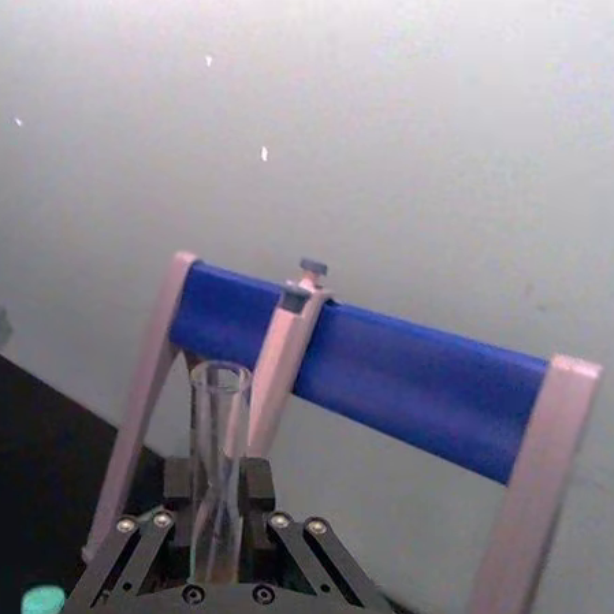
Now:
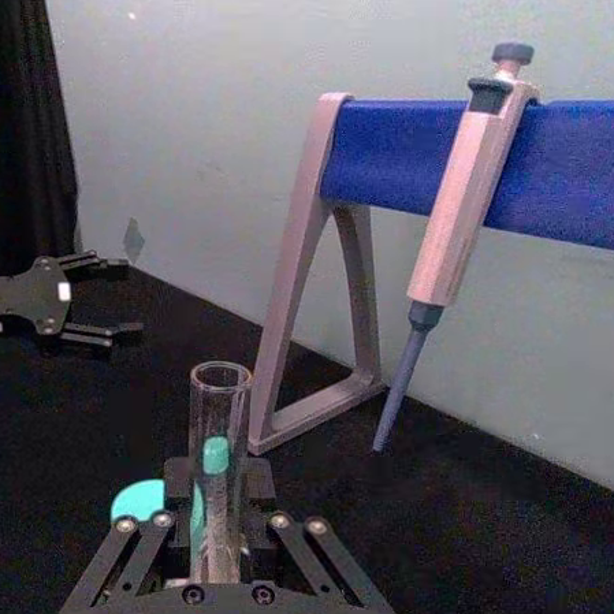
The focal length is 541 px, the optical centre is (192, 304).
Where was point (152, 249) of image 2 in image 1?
[20, 341]
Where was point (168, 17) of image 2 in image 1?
[53, 133]
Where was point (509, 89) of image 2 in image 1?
[308, 296]
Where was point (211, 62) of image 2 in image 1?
[89, 181]
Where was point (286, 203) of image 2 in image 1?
[148, 319]
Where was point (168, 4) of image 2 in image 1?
[54, 122]
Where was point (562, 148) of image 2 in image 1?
[346, 343]
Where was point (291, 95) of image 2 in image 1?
[158, 227]
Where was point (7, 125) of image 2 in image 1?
out of view
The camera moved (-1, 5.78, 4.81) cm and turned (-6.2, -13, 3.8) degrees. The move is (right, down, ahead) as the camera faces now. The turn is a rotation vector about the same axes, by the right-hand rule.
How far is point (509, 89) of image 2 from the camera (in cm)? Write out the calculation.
In image 1: (308, 296)
Lens distortion: small
Without the rotation = (308, 296) rotated by (6.2, 13, -3.8) degrees = (444, 221)
Parallax in y = 221 - 89 = 132 px
Pixels from centre = 221 - 304 = -83 px
Depth = (focal length * move down - pixels from centre * move ahead) / parallax = (541 * 5.78 - (-83) * 4.81) / 132 = (3126.98 - (-399.23)) / 132 = 3526.21 / 132 = 26.7 cm
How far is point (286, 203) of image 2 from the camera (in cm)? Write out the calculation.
In image 1: (148, 319)
Lens distortion: small
Without the rotation = (148, 319) rotated by (6.2, 13, -3.8) degrees = (271, 259)
Parallax in y = 259 - 203 = 56 px
Pixels from centre = 259 - 304 = -45 px
Depth = (focal length * move down - pixels from centre * move ahead) / parallax = (541 * 5.78 - (-45) * 4.81) / 56 = (3126.98 - (-216.45)) / 56 = 3343.43 / 56 = 59.7 cm
